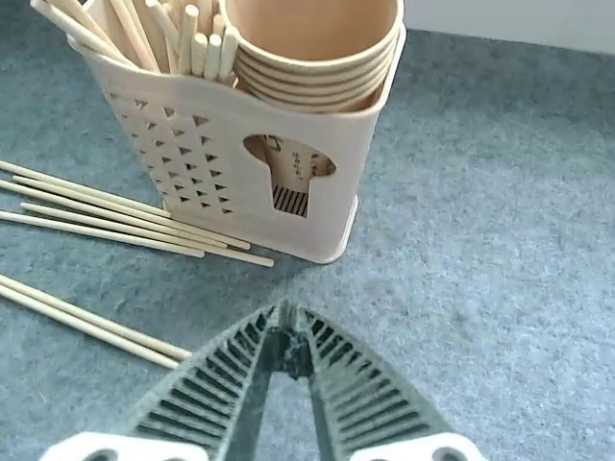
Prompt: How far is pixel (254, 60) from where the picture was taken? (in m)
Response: about 0.170 m

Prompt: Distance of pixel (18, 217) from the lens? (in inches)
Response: about 12.5 in

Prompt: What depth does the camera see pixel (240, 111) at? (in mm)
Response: about 197 mm

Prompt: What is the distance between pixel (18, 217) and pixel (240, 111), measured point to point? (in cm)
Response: about 22.4 cm

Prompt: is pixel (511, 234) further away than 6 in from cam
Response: yes

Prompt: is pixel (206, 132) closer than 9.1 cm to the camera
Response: no

